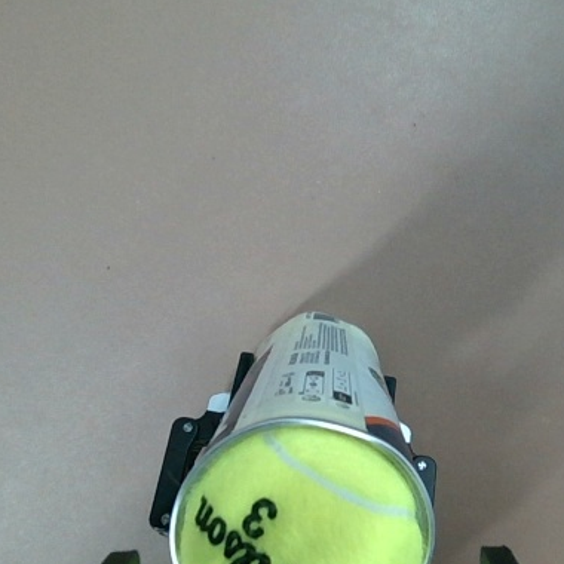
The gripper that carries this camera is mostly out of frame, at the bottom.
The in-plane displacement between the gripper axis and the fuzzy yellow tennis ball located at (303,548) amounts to 0.2 cm left and 0.9 cm up.
